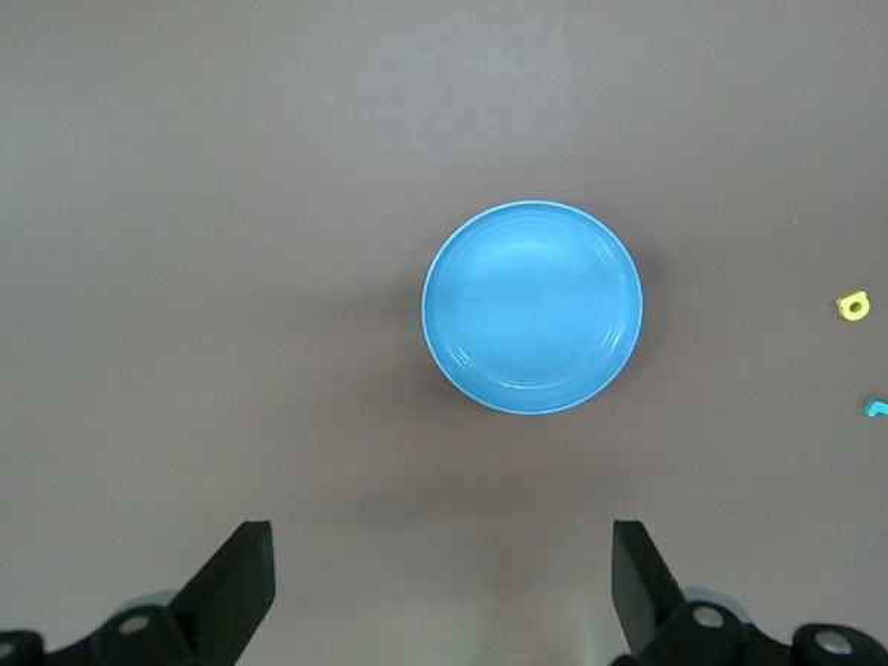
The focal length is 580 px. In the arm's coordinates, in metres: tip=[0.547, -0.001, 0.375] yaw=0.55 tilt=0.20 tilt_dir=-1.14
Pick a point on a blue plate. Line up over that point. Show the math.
Blue plate: at (530, 309)
Where the gripper would land: (478, 267)
Error right in the image ≈ 0.047 m
Error up in the image ≈ -0.040 m
Image right, in the arm's axes = (cos(yaw), sin(yaw)) = (cos(0.55), sin(0.55)) = (0.853, 0.523)
Image up, in the arm's axes = (-sin(yaw), cos(yaw)) = (-0.523, 0.853)
Move = error right * image right + error up * image up = 0.047 * (0.853, 0.523) + (-0.040) * (-0.523, 0.853) = (0.061, -0.010) m
Goal = tip + move = (0.547, -0.001) + (0.061, -0.010) = (0.608, -0.011) m
Length of the move = sqrt(0.061^2 + (-0.010)^2) = 0.062 m
Lined up before moving (within 0.02 m)? 0.062 >= 0.02, so no
